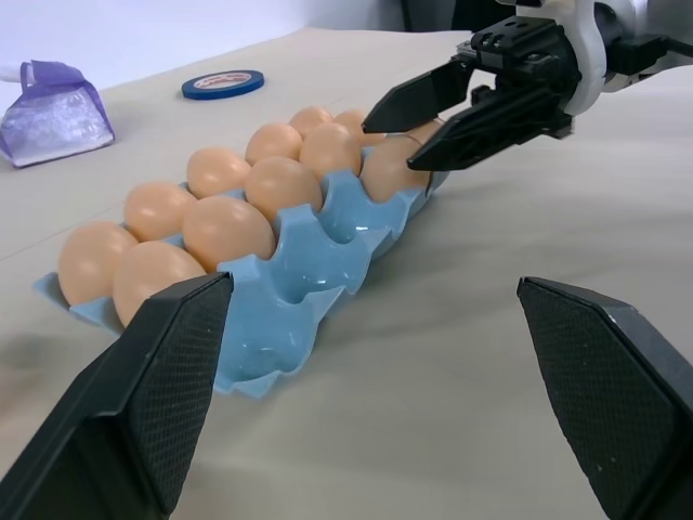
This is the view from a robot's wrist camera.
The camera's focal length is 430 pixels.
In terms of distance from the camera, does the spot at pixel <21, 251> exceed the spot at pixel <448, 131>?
yep
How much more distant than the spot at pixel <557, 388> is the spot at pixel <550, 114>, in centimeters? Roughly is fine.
13 cm
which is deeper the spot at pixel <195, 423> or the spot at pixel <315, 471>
the spot at pixel <315, 471>
